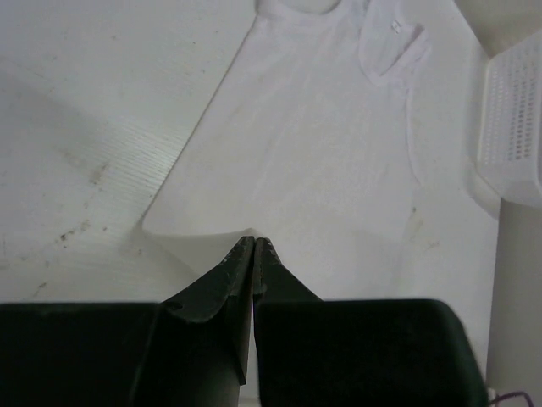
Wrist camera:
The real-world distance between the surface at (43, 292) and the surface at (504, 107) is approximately 80.3 cm.
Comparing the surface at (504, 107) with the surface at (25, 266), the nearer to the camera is the surface at (25, 266).
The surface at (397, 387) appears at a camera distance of 2.8 cm.
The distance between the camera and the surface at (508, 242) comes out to 76.3 cm.
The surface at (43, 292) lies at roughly 21.8 cm from the camera.
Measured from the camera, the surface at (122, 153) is 24.9 cm away.
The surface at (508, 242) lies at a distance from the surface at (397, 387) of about 92.5 cm.
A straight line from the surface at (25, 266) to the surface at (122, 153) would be 10.0 cm long.
